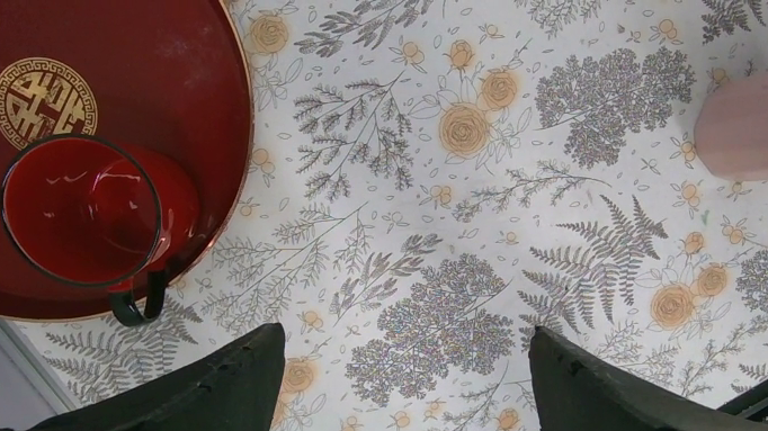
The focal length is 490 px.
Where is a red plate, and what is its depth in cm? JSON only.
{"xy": [118, 70], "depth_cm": 34.3}
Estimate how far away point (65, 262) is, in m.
0.290
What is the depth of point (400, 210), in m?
0.384
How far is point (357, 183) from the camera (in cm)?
37.7
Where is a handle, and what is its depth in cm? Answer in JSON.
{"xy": [125, 308], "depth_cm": 29.6}
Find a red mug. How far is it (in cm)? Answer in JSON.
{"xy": [98, 197], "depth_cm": 34.3}
